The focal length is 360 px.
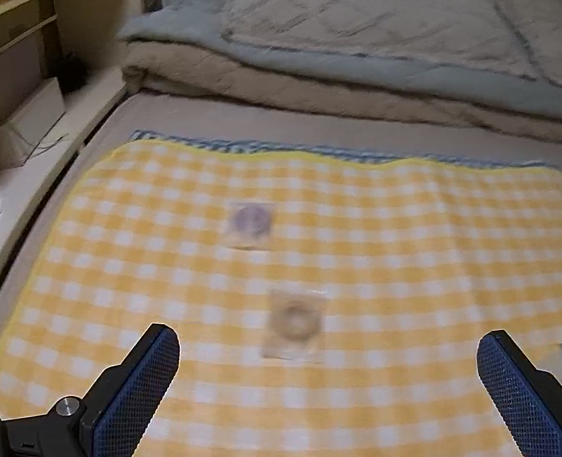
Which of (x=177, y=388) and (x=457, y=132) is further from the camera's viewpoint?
(x=457, y=132)

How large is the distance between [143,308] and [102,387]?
0.870 ft

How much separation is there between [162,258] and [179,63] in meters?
0.378

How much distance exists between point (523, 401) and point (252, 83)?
0.603m

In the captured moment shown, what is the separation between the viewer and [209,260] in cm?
37.1

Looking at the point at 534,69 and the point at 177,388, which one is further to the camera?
the point at 534,69

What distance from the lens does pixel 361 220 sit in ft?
1.380

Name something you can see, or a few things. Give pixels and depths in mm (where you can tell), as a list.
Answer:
- wooden shelf [14, 14]
- purple ring [250, 224]
- yellow checked cloth [384, 263]: 378 mm
- tan ring [295, 325]

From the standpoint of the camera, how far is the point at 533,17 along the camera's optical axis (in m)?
0.638

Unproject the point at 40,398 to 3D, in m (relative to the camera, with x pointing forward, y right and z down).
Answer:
(0.238, -0.215, 0.146)

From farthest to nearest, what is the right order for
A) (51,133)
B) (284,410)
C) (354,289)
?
(51,133) → (354,289) → (284,410)

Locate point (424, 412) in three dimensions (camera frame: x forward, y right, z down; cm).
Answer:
(26.5, 11.9, 15.9)

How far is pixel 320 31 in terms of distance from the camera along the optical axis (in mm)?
584

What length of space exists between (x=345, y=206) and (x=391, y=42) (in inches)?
14.72

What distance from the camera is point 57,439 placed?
55mm

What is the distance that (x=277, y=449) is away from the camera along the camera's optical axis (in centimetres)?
24.5

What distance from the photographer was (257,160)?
493 mm

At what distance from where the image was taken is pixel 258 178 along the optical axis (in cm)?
46.6
